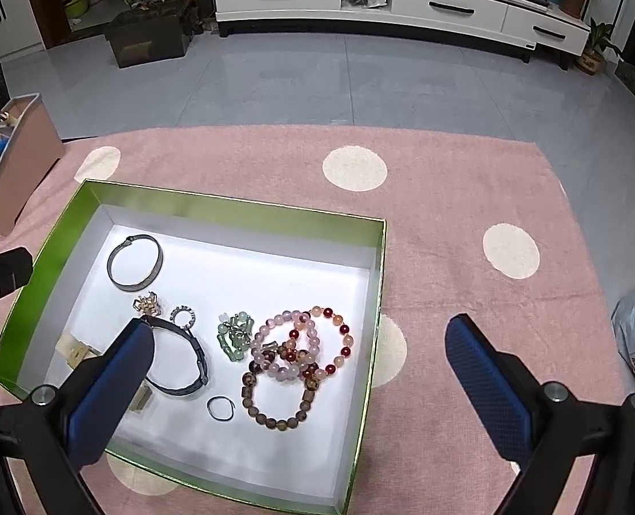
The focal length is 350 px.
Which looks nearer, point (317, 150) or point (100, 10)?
point (317, 150)

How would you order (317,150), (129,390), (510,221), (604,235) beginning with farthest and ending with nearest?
(604,235) > (317,150) > (510,221) > (129,390)

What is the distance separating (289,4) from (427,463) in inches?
67.08

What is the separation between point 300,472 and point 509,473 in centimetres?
17.0

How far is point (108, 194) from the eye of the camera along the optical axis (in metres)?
0.283

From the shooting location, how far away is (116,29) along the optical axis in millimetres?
1160

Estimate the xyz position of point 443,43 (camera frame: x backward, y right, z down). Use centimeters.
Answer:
(-146.9, 66.3, -107.3)

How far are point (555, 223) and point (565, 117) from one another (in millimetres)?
1366

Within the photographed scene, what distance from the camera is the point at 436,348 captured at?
27.8cm

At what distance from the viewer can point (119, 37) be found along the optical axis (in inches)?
47.27

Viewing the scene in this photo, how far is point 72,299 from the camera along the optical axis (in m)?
0.278

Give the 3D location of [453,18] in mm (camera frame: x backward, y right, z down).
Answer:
(-1312, 680, -1126)

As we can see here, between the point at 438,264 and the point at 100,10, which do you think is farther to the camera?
the point at 100,10

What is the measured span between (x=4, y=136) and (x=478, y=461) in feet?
2.092

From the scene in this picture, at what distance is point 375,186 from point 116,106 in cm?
129.2

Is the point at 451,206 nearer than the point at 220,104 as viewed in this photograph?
Yes

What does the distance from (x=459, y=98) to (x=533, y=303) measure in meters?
1.204

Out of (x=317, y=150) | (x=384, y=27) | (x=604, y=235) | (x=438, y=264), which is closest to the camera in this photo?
(x=438, y=264)

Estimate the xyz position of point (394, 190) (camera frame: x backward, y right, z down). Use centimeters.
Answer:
(-36.7, 8.3, -7.1)

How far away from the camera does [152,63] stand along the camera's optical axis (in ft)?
4.389

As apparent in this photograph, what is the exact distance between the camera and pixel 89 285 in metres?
0.293

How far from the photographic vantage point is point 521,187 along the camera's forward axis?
376mm

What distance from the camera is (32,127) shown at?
31.9 cm
